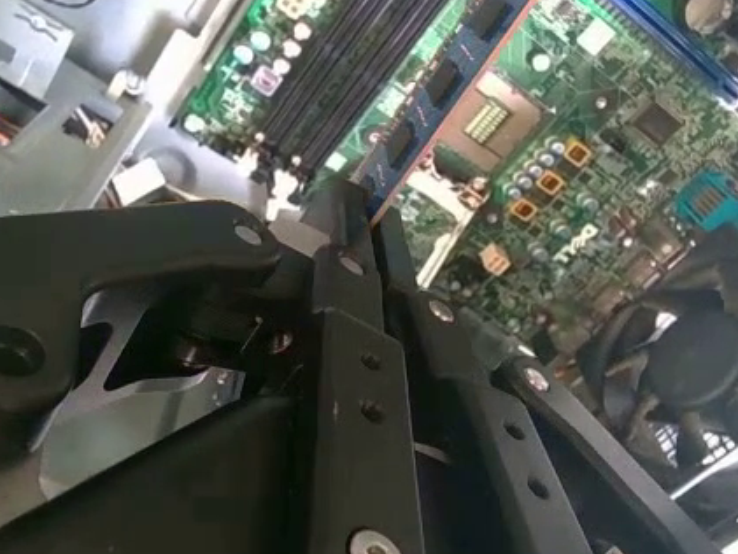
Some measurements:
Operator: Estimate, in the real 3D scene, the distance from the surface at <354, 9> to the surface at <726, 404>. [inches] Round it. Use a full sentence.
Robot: The real-world distance between the surface at <354, 9> and the surface at <726, 404> is approximately 8 in.
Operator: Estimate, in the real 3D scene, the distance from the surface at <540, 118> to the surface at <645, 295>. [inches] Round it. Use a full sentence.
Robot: The real-world distance between the surface at <540, 118> and the surface at <645, 295> is approximately 4 in.
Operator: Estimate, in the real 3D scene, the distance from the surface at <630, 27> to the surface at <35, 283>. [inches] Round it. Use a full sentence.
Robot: The real-world distance between the surface at <630, 27> and the surface at <35, 283> is approximately 12 in.
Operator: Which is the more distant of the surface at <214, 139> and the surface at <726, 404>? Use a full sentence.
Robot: Comparing the surface at <726, 404> and the surface at <214, 139>, the more distant object is the surface at <214, 139>.
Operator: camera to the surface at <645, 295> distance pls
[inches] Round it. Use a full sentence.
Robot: From where the picture was taken, the surface at <645, 295> is about 13 in away.
